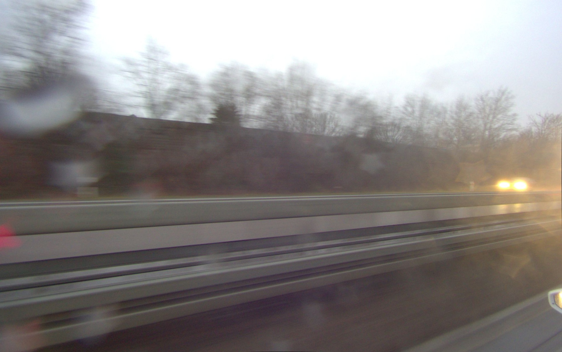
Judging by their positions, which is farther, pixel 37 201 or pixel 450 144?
pixel 450 144

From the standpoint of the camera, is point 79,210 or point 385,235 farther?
point 385,235

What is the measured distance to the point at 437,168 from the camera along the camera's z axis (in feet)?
108

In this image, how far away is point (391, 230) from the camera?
4.55 m

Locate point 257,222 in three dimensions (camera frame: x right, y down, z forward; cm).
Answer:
(-23, 39, 265)

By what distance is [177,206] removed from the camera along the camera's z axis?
7.63ft

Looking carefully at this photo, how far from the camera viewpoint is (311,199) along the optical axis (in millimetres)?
3038

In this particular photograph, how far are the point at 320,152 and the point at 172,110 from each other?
44.2 feet

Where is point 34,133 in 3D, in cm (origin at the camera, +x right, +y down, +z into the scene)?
(-1454, -249, 1685)

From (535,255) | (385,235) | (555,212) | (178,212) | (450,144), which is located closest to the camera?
(178,212)

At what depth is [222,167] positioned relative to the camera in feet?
74.4

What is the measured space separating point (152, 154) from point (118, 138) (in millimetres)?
2151

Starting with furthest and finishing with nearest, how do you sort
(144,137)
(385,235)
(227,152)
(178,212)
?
1. (227,152)
2. (144,137)
3. (385,235)
4. (178,212)

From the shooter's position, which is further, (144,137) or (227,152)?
(227,152)

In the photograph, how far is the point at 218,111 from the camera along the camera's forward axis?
19.7 metres

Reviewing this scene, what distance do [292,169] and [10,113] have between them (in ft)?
55.4

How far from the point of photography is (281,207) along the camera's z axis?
282 centimetres

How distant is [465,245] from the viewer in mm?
4124

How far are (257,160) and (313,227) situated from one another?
22491 millimetres

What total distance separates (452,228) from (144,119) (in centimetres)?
2256

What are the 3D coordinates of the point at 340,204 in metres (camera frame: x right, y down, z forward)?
(0.64, 0.28, 3.23)

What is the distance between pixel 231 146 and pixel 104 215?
2209 centimetres

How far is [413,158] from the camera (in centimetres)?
3651
